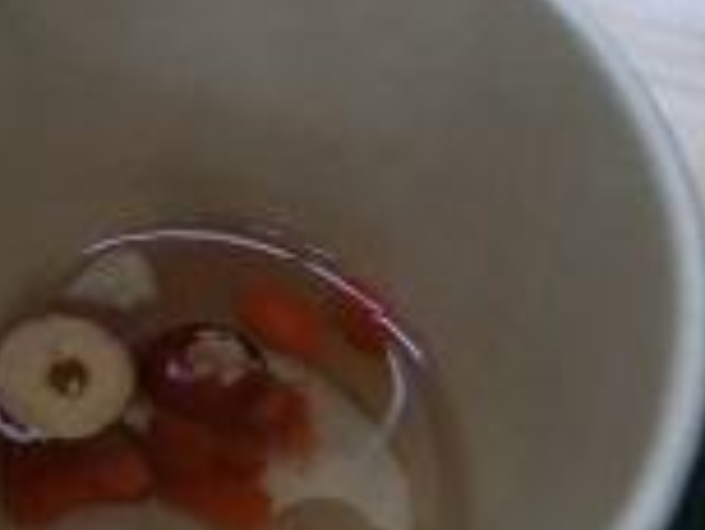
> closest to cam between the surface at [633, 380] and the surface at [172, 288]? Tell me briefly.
It looks like the surface at [633, 380] is nearer.
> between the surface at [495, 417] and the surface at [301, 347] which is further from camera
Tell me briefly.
The surface at [301, 347], by depth.
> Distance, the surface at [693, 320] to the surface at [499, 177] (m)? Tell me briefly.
Best guess: 0.028m.
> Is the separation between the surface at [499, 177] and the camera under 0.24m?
yes
